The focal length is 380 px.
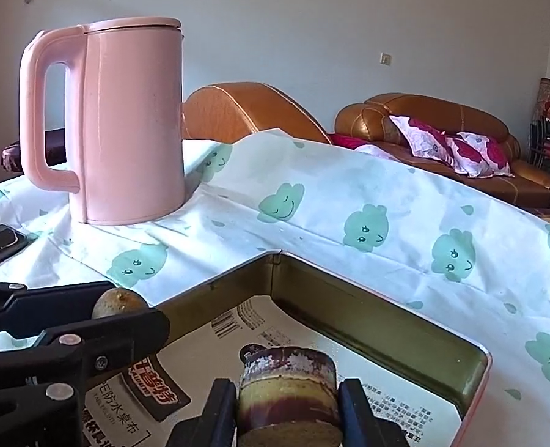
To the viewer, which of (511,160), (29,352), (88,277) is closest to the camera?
(29,352)

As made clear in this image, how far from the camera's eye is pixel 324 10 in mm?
2331

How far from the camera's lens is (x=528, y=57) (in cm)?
319.9

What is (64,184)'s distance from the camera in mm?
336

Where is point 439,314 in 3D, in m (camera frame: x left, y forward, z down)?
(-0.126, 0.260, 0.066)

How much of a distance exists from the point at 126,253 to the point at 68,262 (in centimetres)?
5.4

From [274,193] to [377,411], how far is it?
0.278 metres

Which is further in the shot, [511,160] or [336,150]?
[511,160]

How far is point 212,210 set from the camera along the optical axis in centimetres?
38.1

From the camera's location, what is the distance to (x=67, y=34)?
0.919ft

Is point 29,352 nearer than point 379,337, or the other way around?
point 29,352

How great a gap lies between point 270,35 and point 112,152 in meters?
2.273

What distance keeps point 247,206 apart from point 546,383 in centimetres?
33.0

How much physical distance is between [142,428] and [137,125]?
0.933 feet

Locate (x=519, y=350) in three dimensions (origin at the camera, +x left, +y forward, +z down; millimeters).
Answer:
(-186, 227, 87)

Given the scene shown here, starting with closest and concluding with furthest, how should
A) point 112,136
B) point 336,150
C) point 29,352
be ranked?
1. point 29,352
2. point 112,136
3. point 336,150

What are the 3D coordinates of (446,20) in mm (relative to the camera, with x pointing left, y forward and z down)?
(-1444, 2701, -1852)

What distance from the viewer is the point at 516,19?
2957mm

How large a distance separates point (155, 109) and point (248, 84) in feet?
3.865

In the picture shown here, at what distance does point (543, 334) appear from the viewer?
245 millimetres

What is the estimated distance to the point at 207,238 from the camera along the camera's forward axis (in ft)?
1.056

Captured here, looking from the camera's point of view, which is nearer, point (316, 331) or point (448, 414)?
point (448, 414)

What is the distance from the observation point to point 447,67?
289.4 cm
